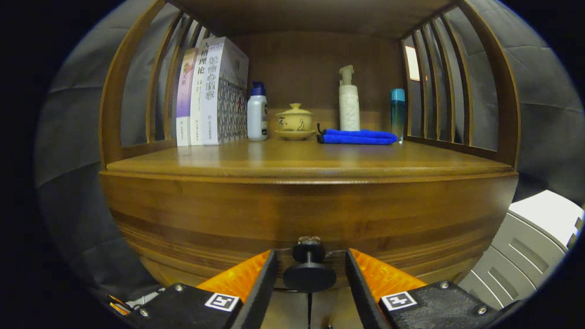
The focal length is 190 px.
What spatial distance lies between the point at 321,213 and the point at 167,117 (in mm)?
334

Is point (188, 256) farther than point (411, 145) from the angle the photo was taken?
No

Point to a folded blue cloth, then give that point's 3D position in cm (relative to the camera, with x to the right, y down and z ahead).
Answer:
(357, 137), at (10.8, -5.4, 30.7)

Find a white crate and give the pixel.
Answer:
[533, 239]

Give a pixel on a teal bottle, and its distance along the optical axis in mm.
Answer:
[397, 110], 359 mm

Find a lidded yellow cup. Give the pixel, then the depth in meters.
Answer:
[294, 121], 0.351 meters

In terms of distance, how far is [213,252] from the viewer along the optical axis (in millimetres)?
149

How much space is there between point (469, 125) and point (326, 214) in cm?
29.3

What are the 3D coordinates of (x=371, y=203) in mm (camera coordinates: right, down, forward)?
(59, 33, 133)

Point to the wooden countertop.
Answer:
(258, 158)

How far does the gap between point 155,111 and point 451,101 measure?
1.716 ft

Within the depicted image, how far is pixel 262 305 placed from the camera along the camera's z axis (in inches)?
3.03

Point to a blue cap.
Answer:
[258,89]

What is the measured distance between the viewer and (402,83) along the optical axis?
42.0 cm

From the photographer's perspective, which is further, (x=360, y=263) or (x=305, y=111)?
(x=305, y=111)

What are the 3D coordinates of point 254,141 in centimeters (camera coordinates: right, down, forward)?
(-7.5, -5.3, 36.8)

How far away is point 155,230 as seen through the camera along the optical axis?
15.2 cm

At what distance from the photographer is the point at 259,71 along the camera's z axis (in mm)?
442

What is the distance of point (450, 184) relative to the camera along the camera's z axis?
0.126 metres

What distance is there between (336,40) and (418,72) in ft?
0.782

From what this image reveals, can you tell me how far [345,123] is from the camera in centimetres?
38.3

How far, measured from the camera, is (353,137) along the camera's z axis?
12.05 inches

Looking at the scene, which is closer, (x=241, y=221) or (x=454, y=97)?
(x=241, y=221)
